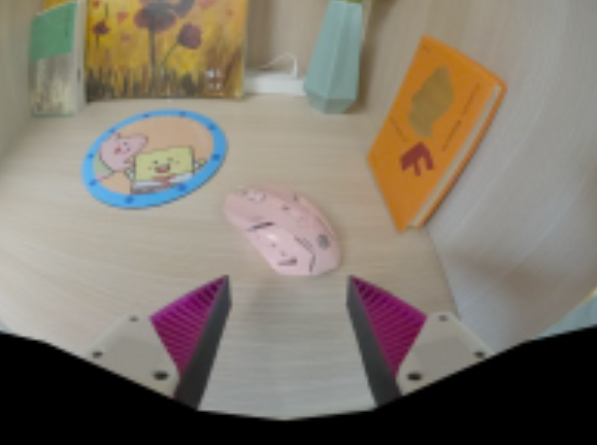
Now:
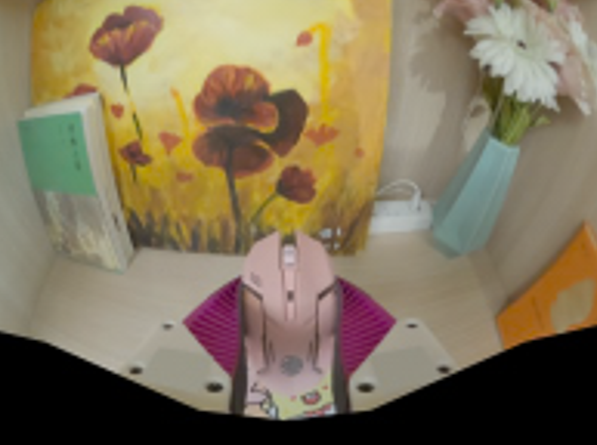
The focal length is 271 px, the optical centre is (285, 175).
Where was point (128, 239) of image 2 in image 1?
[83, 92]
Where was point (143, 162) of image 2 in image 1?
[104, 32]
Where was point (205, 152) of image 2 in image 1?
[139, 20]
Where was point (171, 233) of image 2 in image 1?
[111, 82]
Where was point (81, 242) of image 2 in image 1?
[52, 94]
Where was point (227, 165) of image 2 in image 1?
[150, 26]
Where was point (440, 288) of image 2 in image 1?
[306, 126]
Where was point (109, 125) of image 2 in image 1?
[89, 13]
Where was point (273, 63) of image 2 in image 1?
out of view
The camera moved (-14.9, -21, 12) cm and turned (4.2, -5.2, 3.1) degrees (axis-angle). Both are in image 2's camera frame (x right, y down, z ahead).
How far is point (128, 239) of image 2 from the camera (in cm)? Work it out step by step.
In image 1: (83, 92)
Lens distortion: too large to triangulate
Estimated depth ~ 34.0 cm
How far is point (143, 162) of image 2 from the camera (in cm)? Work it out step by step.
In image 1: (104, 32)
Lens distortion: too large to triangulate
Estimated depth ~ 29.9 cm
